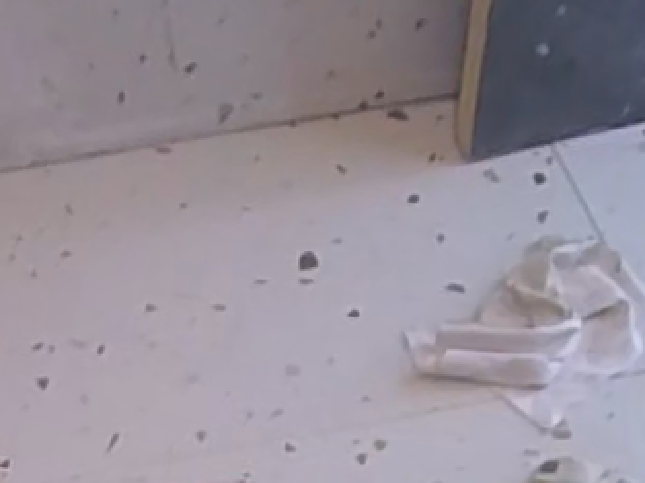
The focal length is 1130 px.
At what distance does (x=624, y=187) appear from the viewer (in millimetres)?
1086

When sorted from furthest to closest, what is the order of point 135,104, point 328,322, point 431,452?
point 135,104
point 328,322
point 431,452

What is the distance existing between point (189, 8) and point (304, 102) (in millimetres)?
168

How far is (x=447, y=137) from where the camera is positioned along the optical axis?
1.141m

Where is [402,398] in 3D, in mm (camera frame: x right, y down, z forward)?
(65, 127, 917)

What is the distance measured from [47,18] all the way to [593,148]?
21.11 inches

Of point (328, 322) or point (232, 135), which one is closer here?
point (328, 322)

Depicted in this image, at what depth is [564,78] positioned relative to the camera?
106.3 centimetres

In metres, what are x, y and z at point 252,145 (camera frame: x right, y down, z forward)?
(-0.071, -0.097, 1.138)

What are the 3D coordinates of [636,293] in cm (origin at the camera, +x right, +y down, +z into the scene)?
(27.2, 4.5, 98.5)

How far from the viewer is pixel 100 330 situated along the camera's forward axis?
0.980 meters

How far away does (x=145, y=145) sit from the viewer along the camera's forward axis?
3.697ft

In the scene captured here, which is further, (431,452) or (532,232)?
(532,232)

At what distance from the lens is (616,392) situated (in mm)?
930

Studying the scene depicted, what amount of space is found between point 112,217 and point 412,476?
1.279 ft

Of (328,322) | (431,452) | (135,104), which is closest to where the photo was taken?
(431,452)

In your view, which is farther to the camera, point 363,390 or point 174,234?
point 174,234

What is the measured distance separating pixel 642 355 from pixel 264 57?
1.469 ft

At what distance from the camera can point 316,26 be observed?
3.560 ft

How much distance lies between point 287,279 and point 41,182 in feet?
0.903

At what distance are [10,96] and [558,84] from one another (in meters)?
0.513

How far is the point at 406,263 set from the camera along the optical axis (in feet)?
3.352

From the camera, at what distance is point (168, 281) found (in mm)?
1019
